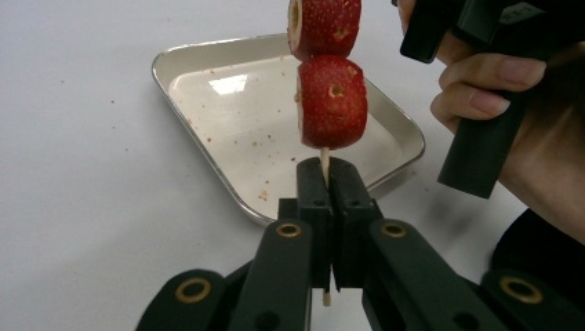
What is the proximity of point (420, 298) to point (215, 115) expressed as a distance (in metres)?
0.169

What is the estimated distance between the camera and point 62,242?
126mm

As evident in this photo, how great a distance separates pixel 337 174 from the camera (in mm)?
93

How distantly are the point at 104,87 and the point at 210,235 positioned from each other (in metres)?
0.121

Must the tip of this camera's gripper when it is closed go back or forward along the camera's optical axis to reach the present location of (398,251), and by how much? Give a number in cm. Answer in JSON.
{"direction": "back", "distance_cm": 5.2}

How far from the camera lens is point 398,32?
37.4cm

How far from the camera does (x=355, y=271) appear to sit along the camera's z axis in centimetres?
7.6

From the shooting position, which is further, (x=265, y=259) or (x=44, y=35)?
(x=44, y=35)

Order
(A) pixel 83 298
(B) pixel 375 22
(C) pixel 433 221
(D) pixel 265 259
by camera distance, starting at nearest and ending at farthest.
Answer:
(D) pixel 265 259, (A) pixel 83 298, (C) pixel 433 221, (B) pixel 375 22

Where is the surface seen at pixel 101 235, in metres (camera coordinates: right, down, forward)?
(-0.085, 0.031, 0.132)

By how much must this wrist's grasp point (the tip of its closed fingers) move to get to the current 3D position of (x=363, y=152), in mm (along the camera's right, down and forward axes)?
(40, -17, 97)

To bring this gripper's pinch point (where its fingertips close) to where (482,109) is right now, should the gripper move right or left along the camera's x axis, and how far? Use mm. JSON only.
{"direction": "right", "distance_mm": 72}

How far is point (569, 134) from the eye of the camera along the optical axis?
0.449 ft

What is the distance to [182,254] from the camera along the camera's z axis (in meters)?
0.137

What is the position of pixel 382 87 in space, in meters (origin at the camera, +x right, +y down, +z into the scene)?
(0.084, -0.073, 0.279)

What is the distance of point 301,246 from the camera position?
0.214ft

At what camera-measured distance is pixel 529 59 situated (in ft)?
0.383

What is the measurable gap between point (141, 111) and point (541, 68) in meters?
0.200

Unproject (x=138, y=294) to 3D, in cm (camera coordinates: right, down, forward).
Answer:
(-6.3, 5.3, 12.2)

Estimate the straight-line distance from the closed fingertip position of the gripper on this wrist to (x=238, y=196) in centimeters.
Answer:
4.5

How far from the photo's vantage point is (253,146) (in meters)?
0.184

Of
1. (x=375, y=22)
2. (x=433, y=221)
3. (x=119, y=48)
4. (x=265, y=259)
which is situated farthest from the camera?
(x=375, y=22)

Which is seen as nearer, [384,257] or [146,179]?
[384,257]

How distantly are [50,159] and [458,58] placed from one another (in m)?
0.209

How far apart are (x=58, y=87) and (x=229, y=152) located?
0.109 m

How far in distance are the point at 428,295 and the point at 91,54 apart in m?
0.240

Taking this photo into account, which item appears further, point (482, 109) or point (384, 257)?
point (482, 109)
